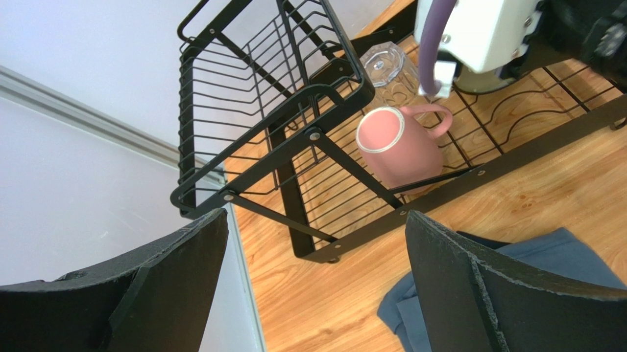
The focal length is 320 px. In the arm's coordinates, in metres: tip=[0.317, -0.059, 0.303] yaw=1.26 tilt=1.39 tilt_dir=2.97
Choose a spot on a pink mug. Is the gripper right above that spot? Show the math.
Pink mug: at (396, 150)
Spot straight below the gripper: (465, 290)
Gap right in the picture ≈ -0.018 m
Gap up in the picture ≈ 0.130 m
Picture right, in the arm's axes = (cos(yaw), sin(yaw)) = (cos(1.26), sin(1.26)) = (0.306, 0.952)
Picture up, in the arm's axes = (-sin(yaw), cos(yaw)) = (-0.952, 0.306)
Move = gap right × picture right + gap up × picture up = -0.018 × (0.306, 0.952) + 0.130 × (-0.952, 0.306) = (-0.129, 0.023) m
New position = tip + move = (0.317, -0.059) + (-0.129, 0.023) = (0.188, -0.036) m
Distance to move = √((-0.129)² + 0.023²) = 0.131 m
Lined up (within 0.02 m)? 0.131 ≥ 0.02, so no
